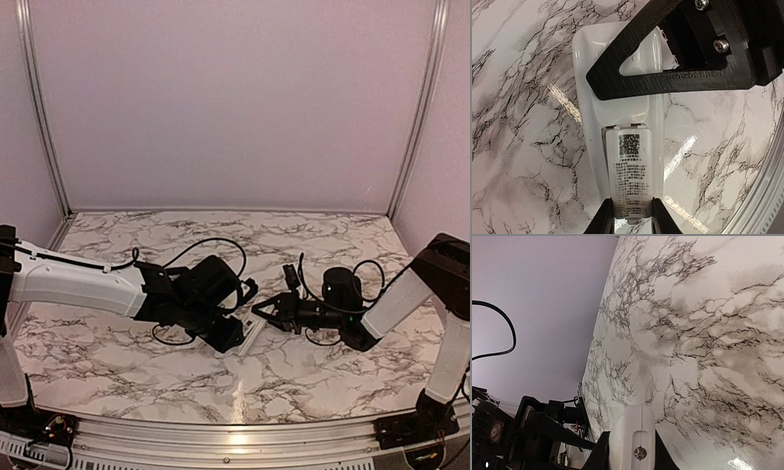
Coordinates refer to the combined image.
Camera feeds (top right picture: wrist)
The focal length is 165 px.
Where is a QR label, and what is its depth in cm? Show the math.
Position in the image: (629, 171)
Edge pixels: (608, 175), (652, 170)
Size in pixels = √((652 − 608)² + (175 − 170)²) = 44 px
Real size ≈ 2.4 cm
Distance from the camera = focal length × real size / size in pixels = 165 × 2.4 / 44 = 9.0 cm
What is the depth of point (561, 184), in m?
0.142
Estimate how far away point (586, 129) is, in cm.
9.1
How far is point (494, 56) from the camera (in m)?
0.142
